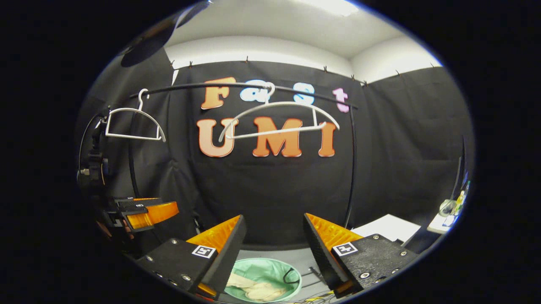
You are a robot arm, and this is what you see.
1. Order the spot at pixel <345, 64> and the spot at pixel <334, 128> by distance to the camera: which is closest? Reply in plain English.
Comparing how far the spot at pixel <345, 64> and the spot at pixel <334, 128> are from the camera, the nearer is the spot at pixel <334, 128>.
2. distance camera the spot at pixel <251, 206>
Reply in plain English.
The z-distance from the camera to the spot at pixel <251, 206> is 1.030 meters.
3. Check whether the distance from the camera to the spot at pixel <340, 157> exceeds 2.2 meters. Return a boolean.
false
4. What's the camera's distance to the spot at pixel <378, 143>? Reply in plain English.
The camera sees the spot at pixel <378, 143> at a depth of 1.137 meters.
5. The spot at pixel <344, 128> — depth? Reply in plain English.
The distance from the camera to the spot at pixel <344, 128> is 1.179 meters.
